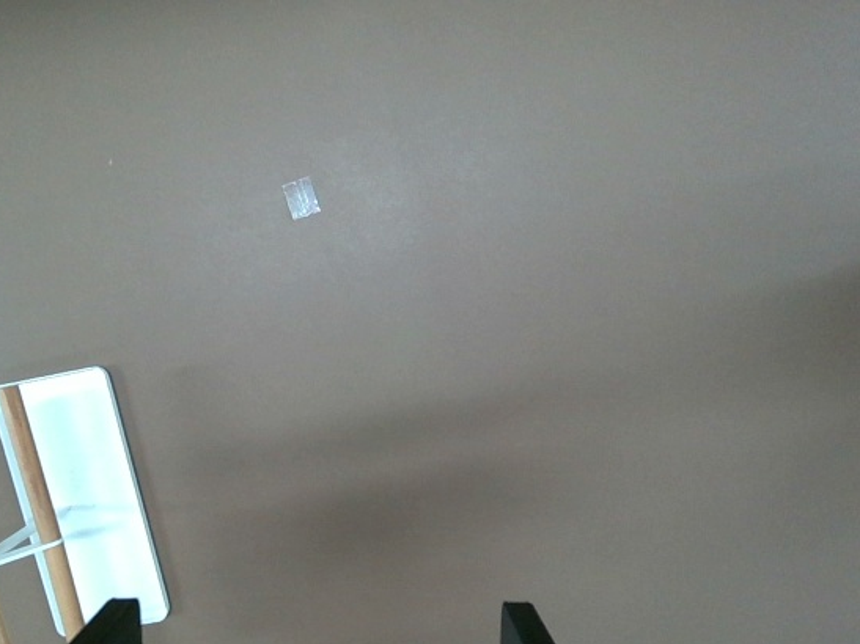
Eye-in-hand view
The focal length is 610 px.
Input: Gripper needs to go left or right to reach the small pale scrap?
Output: left
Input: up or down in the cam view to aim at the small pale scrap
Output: up
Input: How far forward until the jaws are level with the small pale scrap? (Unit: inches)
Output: 14.1 inches
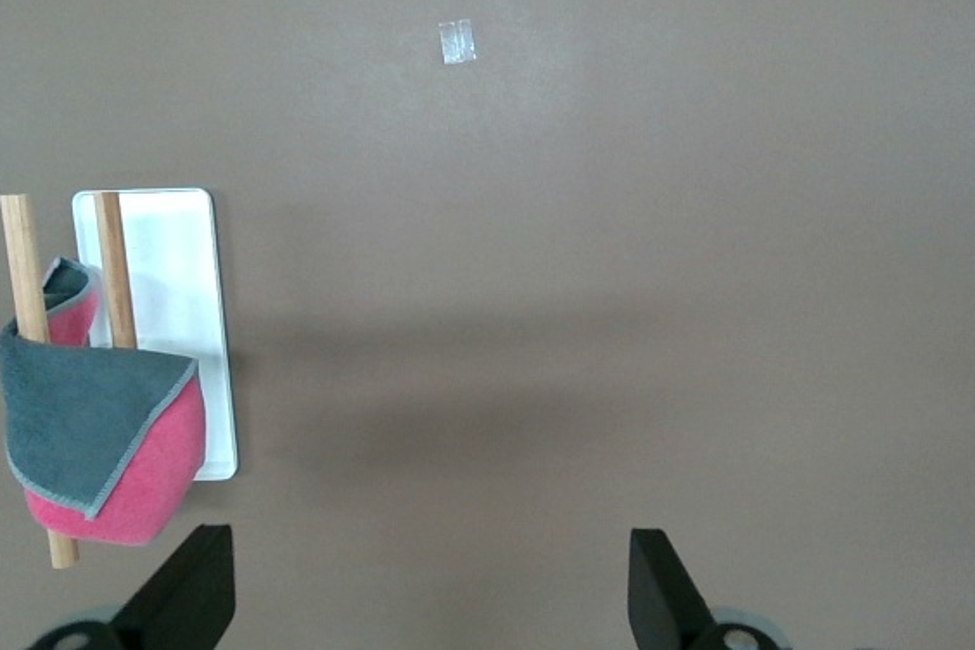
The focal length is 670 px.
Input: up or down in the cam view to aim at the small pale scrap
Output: up
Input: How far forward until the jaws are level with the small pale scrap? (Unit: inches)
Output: 14.2 inches
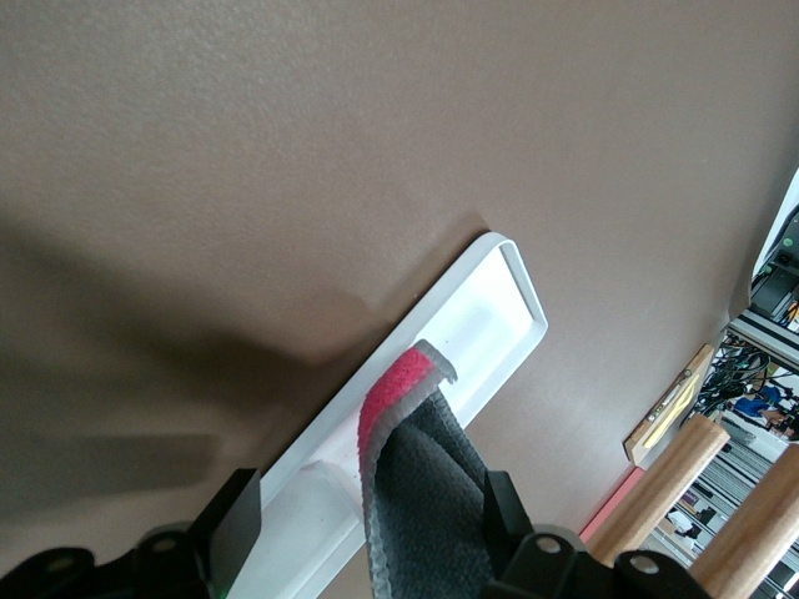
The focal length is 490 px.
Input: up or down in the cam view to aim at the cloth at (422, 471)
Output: up
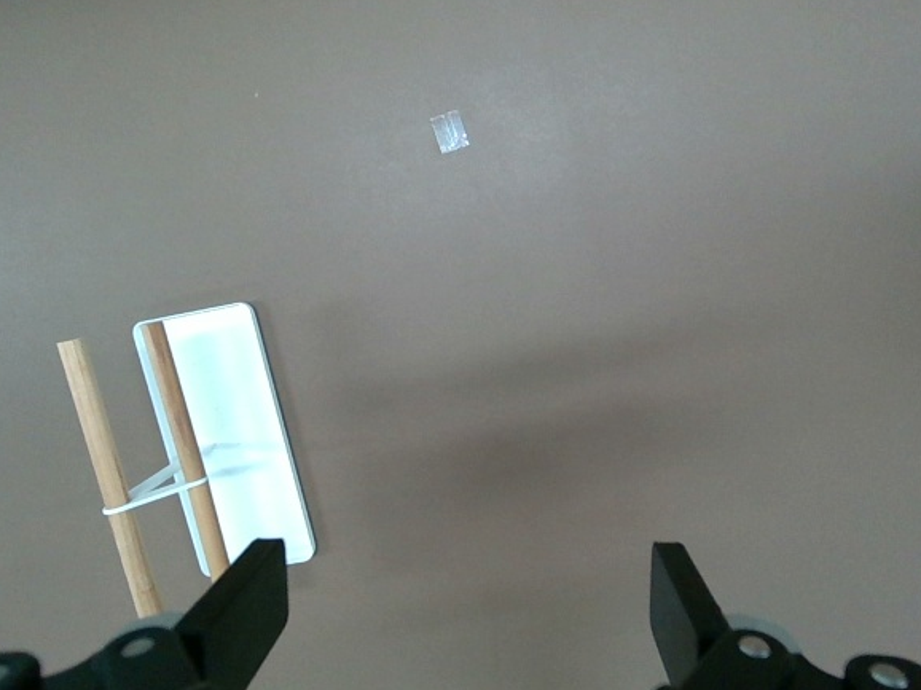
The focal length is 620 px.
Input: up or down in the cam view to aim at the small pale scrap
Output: up
